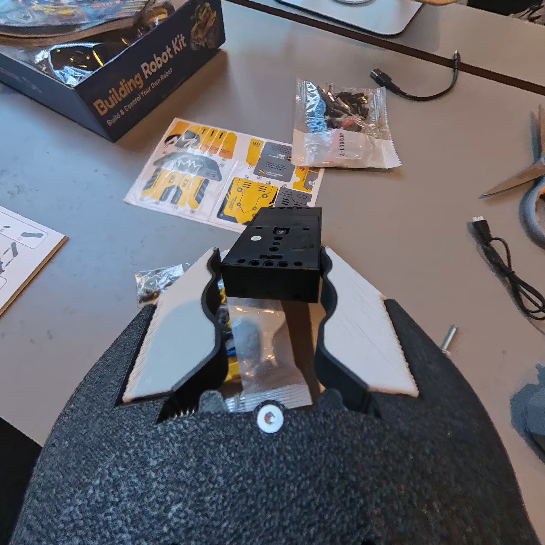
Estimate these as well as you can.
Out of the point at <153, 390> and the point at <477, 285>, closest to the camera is the point at <153, 390>.
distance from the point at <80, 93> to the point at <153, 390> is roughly 11.5 in
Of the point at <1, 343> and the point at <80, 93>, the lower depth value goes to the point at <1, 343>.
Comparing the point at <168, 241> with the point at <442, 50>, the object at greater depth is the point at <442, 50>.
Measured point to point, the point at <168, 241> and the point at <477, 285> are 11.5 in apart.
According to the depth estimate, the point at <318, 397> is 6.9 in from the camera.
